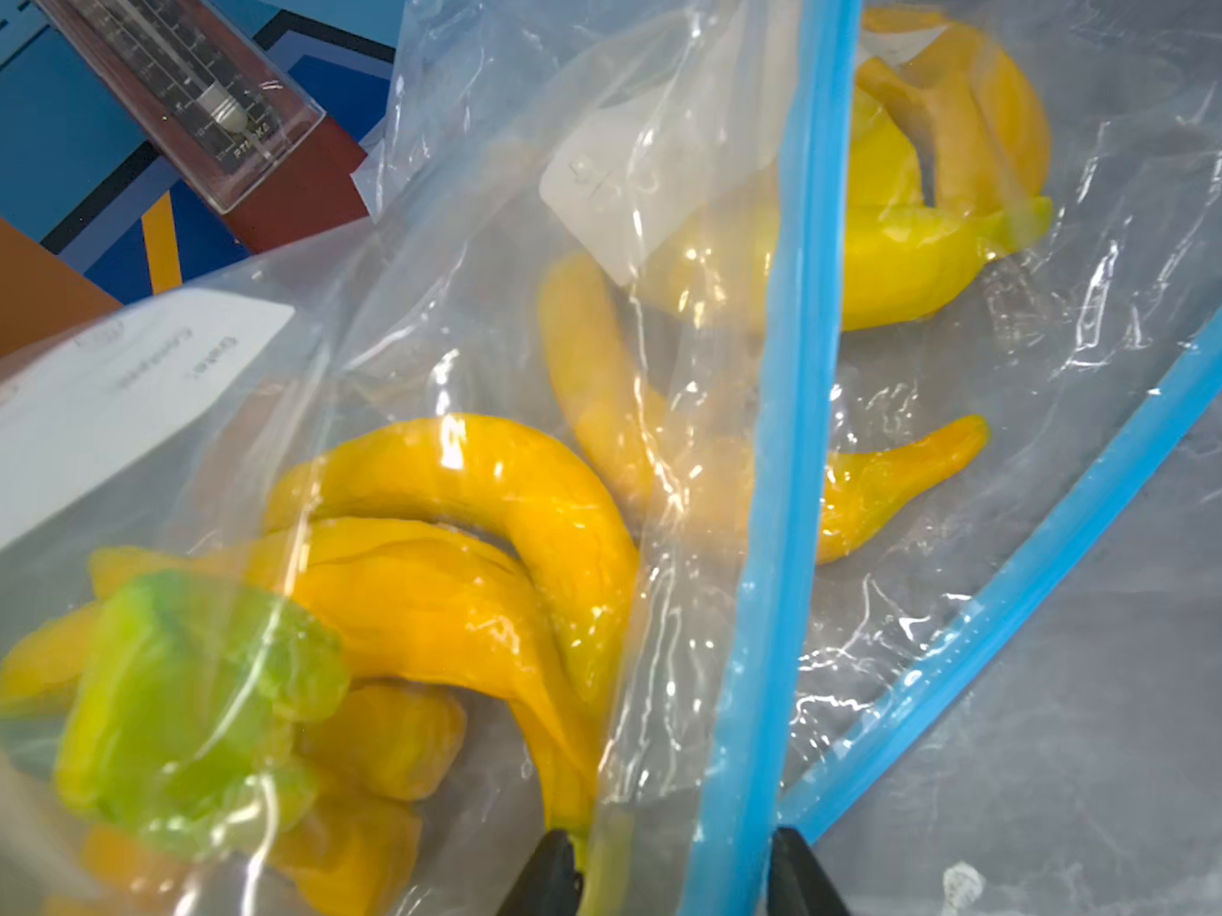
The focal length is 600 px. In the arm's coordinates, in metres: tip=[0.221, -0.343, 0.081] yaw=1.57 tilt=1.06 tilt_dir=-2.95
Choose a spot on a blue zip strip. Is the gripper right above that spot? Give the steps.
Blue zip strip: at (836, 782)
Where the gripper would land: (764, 880)
Offset right in the picture ≈ 0.021 m
Offset up in the picture ≈ 0.019 m
Picture right, in the arm's axes = (cos(yaw), sin(yaw)) = (cos(1.57), sin(1.57)) = (0.001, 1.000)
Picture up, in the arm's axes = (-sin(yaw), cos(yaw)) = (-1.000, 0.001)
Move = offset right · picture right + offset up · picture up = 0.021 · (0.001, 1.000) + 0.019 · (-1.000, 0.001) = (-0.019, 0.021) m
Target = tip + move = (0.221, -0.343) + (-0.019, 0.021) = (0.202, -0.322) m
Distance to move = √((-0.019)² + 0.021²) = 0.028 m
Lined up (within 0.02 m)? 0.028 ≥ 0.02, so no
